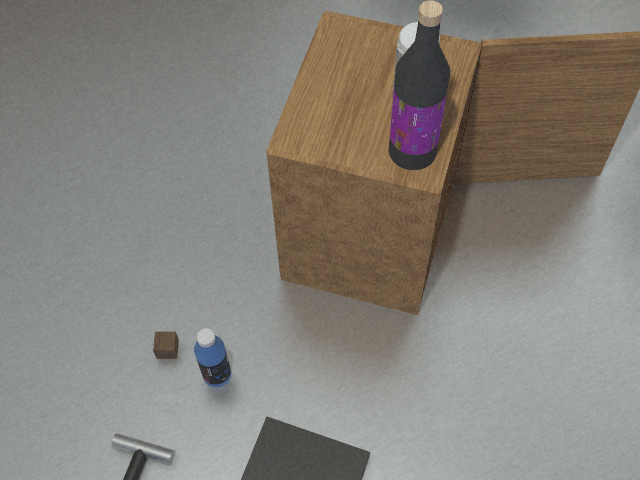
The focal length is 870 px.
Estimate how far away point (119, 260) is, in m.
1.754
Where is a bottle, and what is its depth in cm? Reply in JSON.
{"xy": [212, 358], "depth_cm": 150.6}
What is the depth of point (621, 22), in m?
2.072
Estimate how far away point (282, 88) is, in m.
1.981
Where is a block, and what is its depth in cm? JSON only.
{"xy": [166, 345], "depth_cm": 161.3}
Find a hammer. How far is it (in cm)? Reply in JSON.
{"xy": [140, 454], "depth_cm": 152.2}
